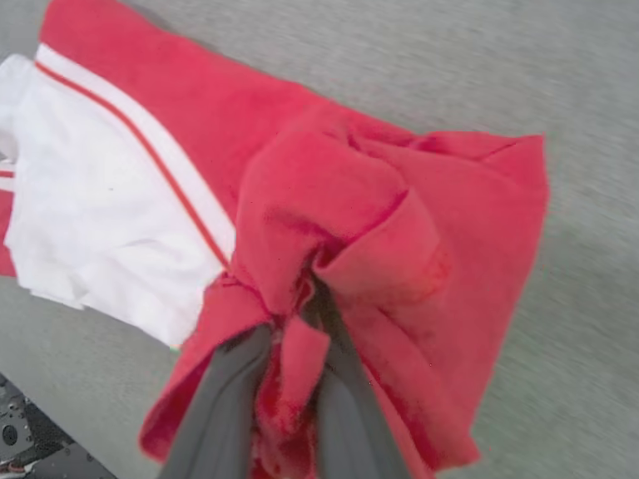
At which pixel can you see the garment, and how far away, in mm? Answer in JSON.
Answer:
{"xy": [144, 110], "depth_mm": 189}

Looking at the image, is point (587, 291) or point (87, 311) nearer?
point (587, 291)

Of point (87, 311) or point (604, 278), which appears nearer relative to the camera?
point (604, 278)

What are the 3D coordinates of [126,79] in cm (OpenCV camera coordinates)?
(-9.6, -7.9, 19.1)

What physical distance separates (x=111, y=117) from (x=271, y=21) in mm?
98

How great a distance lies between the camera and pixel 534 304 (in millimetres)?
178

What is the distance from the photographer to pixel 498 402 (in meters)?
0.18

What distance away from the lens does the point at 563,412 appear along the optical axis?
6.93 inches

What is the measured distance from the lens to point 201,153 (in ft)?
0.61

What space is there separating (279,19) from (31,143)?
14.7cm

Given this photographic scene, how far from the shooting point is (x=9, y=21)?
0.819 feet

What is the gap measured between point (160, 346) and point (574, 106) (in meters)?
0.23

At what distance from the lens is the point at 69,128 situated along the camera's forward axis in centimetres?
19.3

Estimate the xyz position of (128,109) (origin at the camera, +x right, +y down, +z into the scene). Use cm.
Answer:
(-9.4, -6.4, 18.9)

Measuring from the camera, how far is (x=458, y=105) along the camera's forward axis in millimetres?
191

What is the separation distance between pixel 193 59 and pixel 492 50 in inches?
5.57

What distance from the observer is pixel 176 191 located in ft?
0.61
